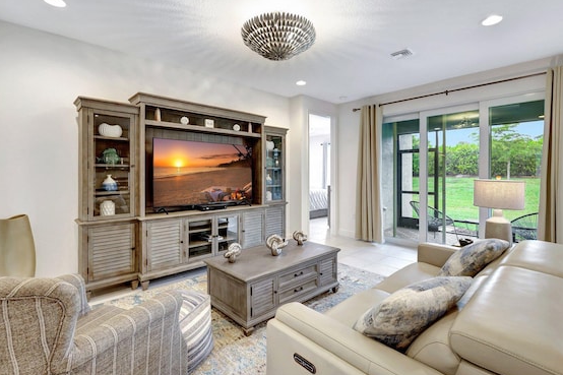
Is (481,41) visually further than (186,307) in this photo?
Yes

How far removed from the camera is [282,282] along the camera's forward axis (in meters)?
2.36

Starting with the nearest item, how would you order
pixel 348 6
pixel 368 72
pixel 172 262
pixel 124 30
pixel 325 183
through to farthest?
pixel 348 6
pixel 124 30
pixel 172 262
pixel 368 72
pixel 325 183

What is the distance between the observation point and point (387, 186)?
16.4ft

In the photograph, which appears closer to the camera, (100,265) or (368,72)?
(100,265)

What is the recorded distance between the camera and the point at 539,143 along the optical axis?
346 cm

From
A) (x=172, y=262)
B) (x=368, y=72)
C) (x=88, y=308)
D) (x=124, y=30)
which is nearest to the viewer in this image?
(x=88, y=308)

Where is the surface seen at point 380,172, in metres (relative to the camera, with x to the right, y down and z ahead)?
(1.77, -0.28, 4.78)

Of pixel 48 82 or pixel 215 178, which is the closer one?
pixel 48 82

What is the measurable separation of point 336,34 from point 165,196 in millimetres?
2712

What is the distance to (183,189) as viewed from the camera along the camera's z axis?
352 cm

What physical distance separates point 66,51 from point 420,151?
16.4 ft

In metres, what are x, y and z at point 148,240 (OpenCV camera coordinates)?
(-1.47, 0.58, 3.00)

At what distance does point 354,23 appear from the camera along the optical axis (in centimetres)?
251

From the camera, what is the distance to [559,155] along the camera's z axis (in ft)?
10.2

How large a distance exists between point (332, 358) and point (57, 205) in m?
3.14

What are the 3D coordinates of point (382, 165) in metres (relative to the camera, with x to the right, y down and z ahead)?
(1.85, -0.42, 4.89)

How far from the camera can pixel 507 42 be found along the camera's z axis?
9.35 ft

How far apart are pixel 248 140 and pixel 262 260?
7.72 ft

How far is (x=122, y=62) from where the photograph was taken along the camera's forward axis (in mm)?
3176

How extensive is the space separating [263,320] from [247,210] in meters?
1.88

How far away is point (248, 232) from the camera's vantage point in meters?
3.95

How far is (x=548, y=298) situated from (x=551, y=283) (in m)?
0.19
